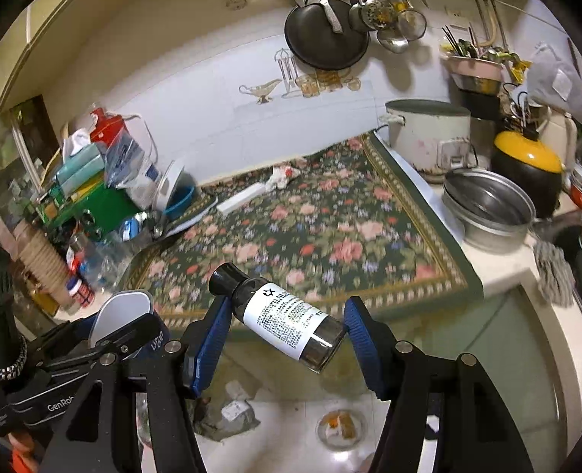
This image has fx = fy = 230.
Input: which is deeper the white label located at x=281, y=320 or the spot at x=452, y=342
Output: That would be the spot at x=452, y=342.
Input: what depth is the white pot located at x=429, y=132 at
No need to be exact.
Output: I'd estimate 43 centimetres.
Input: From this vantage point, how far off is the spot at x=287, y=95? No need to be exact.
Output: Depth: 61 centimetres.
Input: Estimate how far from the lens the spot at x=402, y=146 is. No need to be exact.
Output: Roughly 51 centimetres from the viewpoint.
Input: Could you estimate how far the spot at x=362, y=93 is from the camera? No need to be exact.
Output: I'd say 59 centimetres.
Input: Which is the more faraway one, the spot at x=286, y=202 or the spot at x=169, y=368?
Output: The spot at x=286, y=202 is the farther one.
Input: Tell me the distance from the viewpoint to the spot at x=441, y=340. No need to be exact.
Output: 43 centimetres from the camera.
